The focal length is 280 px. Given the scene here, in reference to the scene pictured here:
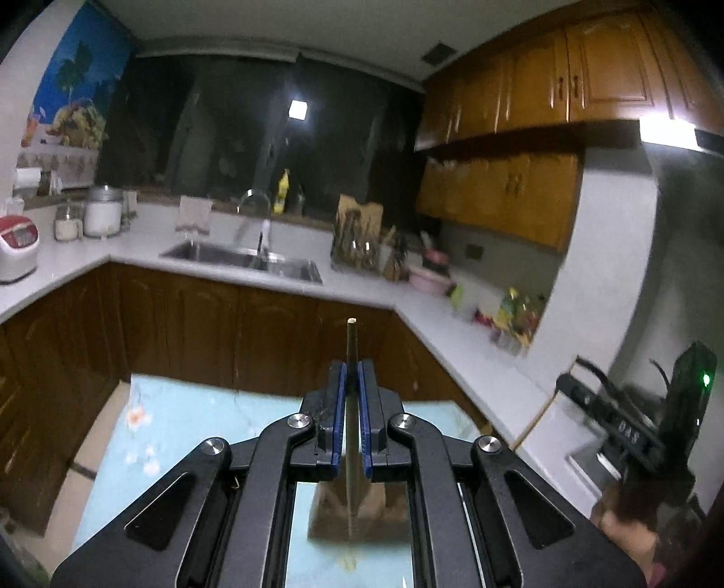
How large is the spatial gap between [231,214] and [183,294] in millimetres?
665

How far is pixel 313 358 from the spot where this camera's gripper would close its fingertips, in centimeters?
127.0

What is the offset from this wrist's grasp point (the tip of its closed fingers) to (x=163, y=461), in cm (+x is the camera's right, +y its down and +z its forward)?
(-30.2, 23.4, 19.1)

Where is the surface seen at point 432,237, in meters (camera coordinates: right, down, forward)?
(0.612, -0.435, 1.955)

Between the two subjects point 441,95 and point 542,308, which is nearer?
point 542,308

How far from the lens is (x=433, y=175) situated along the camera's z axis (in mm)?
1643

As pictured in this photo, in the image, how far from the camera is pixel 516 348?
3.185 ft

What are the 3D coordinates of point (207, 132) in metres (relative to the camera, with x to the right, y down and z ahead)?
(-0.957, -1.117, 1.482)

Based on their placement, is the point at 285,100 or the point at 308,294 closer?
the point at 308,294

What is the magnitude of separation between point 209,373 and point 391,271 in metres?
1.202

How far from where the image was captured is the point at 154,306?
1090 mm

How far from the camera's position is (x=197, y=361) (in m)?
1.234

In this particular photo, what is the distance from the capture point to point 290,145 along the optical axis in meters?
1.631

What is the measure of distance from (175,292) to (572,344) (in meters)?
1.581

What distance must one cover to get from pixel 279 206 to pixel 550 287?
153.0 cm

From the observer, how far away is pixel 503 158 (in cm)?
102.4

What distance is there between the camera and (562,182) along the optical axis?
2.357 feet

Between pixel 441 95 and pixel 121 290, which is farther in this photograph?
pixel 441 95

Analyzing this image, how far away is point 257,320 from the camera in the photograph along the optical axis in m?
1.229

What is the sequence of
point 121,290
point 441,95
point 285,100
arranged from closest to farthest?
point 121,290, point 441,95, point 285,100

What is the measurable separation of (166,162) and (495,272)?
2.233m

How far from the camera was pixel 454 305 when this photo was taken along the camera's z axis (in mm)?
1278

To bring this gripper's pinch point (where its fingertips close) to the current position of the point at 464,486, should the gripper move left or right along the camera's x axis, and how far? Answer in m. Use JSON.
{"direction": "right", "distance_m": 0.033}

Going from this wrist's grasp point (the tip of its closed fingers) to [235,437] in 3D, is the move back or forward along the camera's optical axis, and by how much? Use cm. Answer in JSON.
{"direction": "forward", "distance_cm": 30.4}

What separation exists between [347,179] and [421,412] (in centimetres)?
156.9

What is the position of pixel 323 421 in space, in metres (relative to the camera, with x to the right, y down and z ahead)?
(-0.008, 0.039, 0.081)

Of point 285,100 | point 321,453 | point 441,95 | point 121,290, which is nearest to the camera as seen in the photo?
point 321,453
